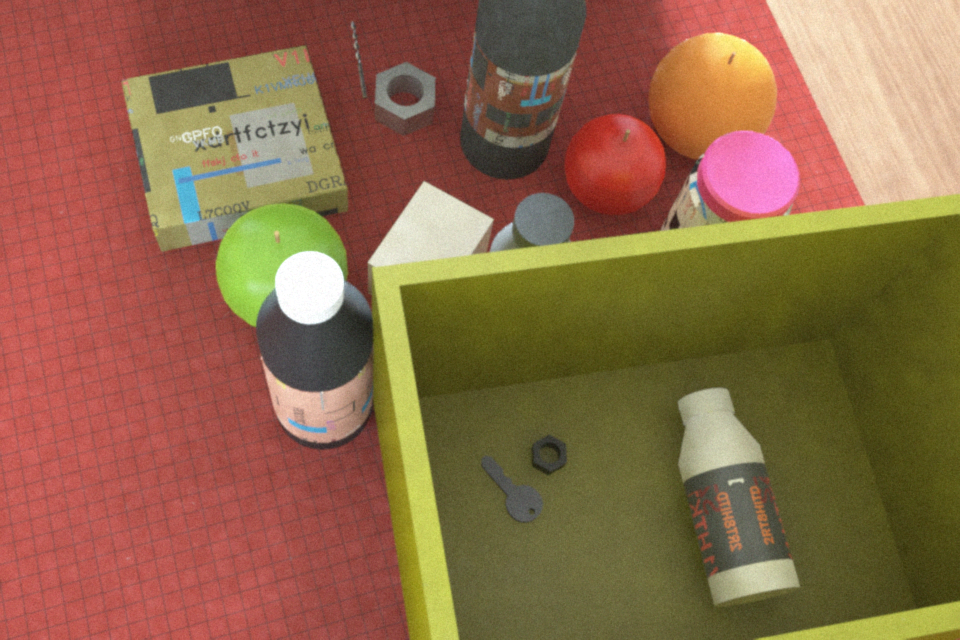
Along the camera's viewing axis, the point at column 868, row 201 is 1826 mm out.
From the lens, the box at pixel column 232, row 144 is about 682 mm away.
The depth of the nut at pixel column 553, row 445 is 648 mm.
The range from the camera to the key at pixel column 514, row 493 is 638 mm.
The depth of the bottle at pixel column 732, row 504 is 603 mm.
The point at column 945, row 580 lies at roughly 602 mm from the camera.
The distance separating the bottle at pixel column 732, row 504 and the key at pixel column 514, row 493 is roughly 123 mm.
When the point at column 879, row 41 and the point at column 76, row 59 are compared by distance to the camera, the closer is the point at column 76, row 59.
